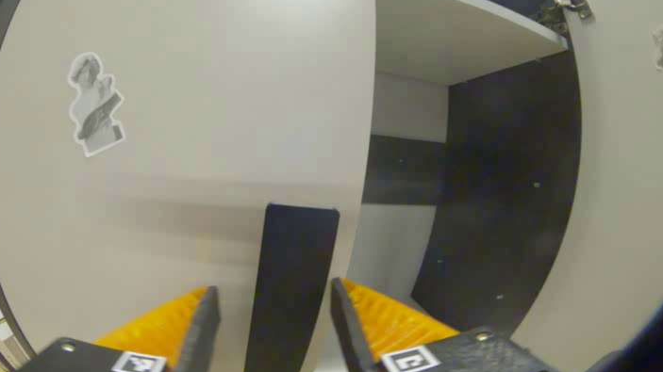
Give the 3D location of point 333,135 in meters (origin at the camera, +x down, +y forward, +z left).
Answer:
(-0.030, 0.157, -0.001)

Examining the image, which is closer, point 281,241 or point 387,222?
point 281,241

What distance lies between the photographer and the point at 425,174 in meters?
0.485

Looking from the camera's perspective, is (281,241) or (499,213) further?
(499,213)

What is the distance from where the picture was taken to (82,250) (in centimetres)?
13.3

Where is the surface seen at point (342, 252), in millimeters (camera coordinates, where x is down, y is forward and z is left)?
(43, 169, -8)

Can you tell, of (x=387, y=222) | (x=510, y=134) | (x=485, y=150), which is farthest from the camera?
(x=387, y=222)

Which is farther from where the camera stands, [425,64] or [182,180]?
[425,64]

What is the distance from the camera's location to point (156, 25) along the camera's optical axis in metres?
0.123

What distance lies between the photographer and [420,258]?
1.689 feet

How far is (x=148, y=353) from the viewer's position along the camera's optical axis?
77mm

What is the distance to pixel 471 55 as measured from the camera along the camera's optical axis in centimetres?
30.4

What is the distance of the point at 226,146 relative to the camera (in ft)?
0.475

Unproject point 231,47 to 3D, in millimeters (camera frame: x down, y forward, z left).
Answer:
(-82, 136, 51)

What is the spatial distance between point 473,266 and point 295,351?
342 mm

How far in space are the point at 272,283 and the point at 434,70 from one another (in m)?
0.389

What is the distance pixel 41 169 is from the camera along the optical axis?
11.8 centimetres

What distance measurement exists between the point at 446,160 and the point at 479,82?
0.507 ft

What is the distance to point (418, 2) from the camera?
198 millimetres

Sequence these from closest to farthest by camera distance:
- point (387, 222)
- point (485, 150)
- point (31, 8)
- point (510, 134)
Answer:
point (31, 8) < point (510, 134) < point (485, 150) < point (387, 222)

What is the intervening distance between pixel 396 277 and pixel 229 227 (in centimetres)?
42.8

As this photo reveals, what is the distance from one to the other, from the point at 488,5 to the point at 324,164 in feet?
0.700

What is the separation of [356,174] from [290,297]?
80 mm
